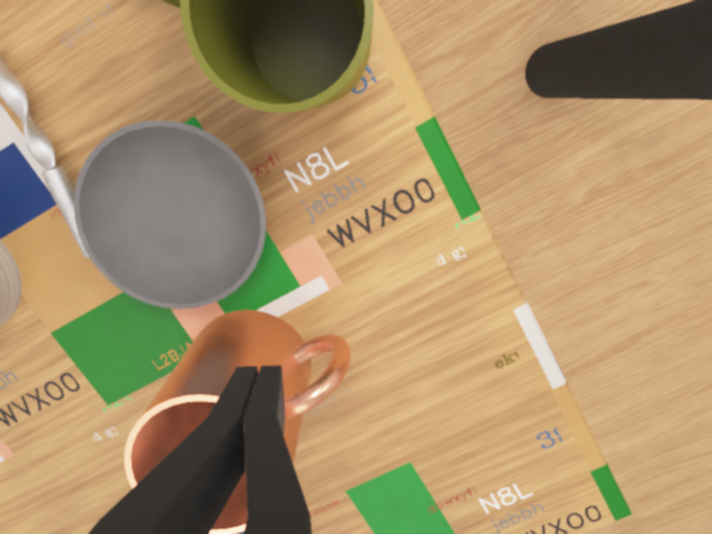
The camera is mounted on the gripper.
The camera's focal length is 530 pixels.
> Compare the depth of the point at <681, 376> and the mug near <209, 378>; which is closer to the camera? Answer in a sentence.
Of the point at <681, 376> and the mug near <209, 378>, nearest the camera position is the mug near <209, 378>.
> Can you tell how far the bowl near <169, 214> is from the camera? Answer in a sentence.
The distance between the lens and the bowl near <169, 214> is 12.3 inches.
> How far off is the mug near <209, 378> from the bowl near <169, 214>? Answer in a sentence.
The bowl near <169, 214> and the mug near <209, 378> sit about 4.3 inches from each other.
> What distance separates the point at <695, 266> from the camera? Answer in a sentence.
Measured from the camera, the point at <695, 266> is 39.9 inches away.
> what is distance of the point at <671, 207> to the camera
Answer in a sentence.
From the lens, the point at <671, 207> is about 38.6 inches away.
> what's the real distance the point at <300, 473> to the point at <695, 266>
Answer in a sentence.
distance from the point at <300, 473> to the point at <695, 266> is roughly 37.4 inches
